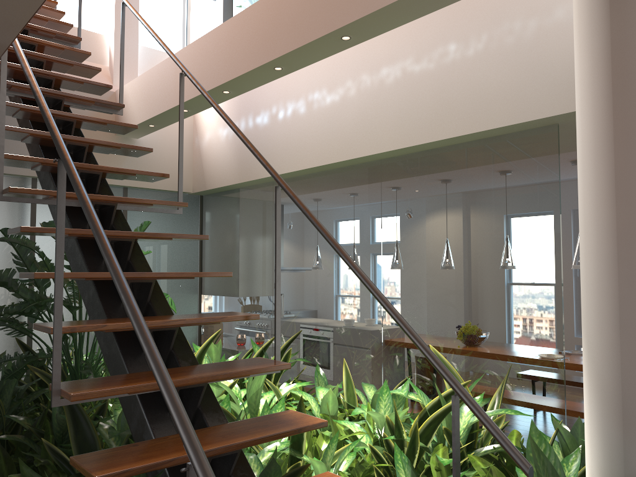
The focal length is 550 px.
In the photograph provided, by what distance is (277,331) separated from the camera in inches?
82.3

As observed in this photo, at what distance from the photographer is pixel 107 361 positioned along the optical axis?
1.97 m

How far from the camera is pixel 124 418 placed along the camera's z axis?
2.47 meters

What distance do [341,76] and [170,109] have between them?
4.22ft

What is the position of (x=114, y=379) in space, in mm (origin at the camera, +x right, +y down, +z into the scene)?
(-631, 438, 1708)

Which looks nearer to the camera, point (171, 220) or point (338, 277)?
point (338, 277)

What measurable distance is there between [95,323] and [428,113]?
7.25 feet

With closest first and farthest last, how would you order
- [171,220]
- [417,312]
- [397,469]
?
[397,469]
[417,312]
[171,220]

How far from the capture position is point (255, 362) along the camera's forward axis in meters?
2.03

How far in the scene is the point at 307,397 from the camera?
3082 millimetres

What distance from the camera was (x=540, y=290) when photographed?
282 centimetres

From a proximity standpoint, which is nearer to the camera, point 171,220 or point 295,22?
point 295,22

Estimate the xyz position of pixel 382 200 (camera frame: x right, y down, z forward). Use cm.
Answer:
(43, -25, 365)

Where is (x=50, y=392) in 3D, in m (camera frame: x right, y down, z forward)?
(-1.50, 0.86, 3.09)

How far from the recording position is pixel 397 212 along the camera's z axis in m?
3.55

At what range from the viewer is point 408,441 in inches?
90.4

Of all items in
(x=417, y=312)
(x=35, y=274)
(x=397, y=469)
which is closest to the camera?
(x=35, y=274)

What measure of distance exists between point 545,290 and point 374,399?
3.62ft

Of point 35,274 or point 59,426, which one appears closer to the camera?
point 35,274

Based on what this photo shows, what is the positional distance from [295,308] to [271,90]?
174cm

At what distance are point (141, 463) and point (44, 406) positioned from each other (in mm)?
2093

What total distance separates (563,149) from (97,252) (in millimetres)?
2744

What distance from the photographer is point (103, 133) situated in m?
4.76
